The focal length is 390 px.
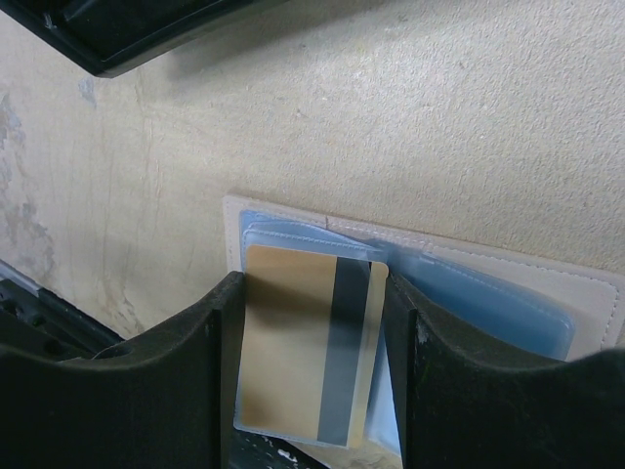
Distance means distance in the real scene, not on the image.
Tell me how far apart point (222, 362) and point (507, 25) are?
4.82 inches

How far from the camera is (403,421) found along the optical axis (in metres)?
0.110

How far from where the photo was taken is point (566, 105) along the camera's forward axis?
0.106 meters

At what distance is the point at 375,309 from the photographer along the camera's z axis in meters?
0.143

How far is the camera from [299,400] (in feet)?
0.526

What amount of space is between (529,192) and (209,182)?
0.461 ft

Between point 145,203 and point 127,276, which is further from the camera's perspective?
point 127,276

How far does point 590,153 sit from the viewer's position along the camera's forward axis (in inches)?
4.19

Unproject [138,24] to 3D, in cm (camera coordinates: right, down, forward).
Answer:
(-6.4, -7.6, 13.4)

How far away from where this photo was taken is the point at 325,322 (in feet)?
0.484

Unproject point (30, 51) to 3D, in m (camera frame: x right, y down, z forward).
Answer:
(-0.181, -0.119, 0.239)

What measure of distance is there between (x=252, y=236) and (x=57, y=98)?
0.182m

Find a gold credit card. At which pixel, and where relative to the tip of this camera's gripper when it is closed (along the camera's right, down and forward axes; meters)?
(294, 343), offset (-0.009, 0.025, 0.003)

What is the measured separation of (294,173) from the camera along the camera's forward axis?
0.531 feet

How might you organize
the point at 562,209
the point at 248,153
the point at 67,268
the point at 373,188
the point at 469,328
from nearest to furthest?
1. the point at 469,328
2. the point at 562,209
3. the point at 373,188
4. the point at 248,153
5. the point at 67,268

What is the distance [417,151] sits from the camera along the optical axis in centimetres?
13.2

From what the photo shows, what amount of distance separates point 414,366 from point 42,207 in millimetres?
319

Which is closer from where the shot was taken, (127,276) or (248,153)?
(248,153)
